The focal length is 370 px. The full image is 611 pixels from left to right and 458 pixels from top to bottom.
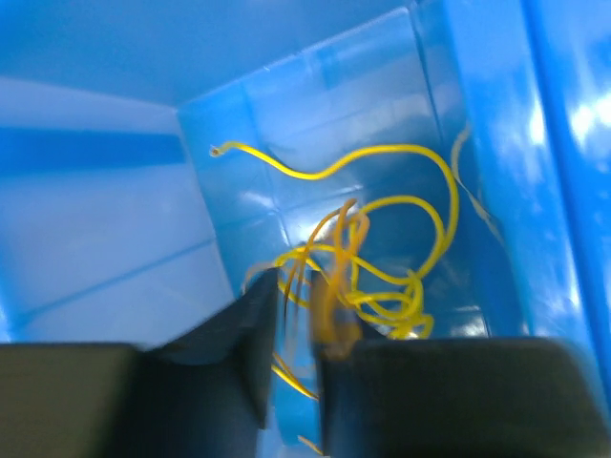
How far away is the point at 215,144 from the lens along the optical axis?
19.1 cm

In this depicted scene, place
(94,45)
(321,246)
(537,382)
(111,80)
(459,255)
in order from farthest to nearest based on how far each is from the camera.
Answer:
1. (321,246)
2. (459,255)
3. (111,80)
4. (94,45)
5. (537,382)

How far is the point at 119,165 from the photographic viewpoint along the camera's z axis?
0.505 feet

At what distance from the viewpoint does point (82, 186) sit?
5.38 inches

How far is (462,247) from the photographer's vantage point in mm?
163

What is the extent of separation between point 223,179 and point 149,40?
0.082 m

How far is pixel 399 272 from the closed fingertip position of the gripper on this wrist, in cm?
5.4

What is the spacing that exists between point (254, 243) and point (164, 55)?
96 mm

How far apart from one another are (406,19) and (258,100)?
7.4 centimetres

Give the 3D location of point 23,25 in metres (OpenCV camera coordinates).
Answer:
(-0.074, -0.055, 0.097)

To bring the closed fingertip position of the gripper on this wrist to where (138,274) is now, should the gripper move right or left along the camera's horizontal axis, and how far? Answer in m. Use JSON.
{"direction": "left", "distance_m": 0.063}

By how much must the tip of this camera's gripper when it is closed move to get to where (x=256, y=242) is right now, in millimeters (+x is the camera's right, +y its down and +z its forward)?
(-21, -12, 46)

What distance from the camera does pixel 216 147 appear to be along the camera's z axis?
0.191 meters

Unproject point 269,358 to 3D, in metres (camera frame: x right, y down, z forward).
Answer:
(-0.011, 0.036, 0.108)

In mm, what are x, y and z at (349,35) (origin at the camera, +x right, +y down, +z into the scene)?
(18, -85, 160)

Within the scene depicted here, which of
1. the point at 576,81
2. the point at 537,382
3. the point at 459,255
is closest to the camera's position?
the point at 537,382

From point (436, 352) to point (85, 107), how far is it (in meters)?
0.157

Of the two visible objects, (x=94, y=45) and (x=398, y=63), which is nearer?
(x=94, y=45)

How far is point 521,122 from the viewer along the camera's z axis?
5.6cm

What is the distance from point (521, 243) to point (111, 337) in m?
0.135

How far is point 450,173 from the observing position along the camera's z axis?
0.157 meters

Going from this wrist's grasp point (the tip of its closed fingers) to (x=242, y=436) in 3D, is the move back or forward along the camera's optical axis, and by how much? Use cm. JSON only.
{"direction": "back", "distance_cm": 7.9}

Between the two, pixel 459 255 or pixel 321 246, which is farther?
pixel 321 246

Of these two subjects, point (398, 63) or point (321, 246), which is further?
point (321, 246)

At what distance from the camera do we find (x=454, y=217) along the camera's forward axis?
0.160m

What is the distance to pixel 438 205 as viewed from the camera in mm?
162

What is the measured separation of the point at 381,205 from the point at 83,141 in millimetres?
124
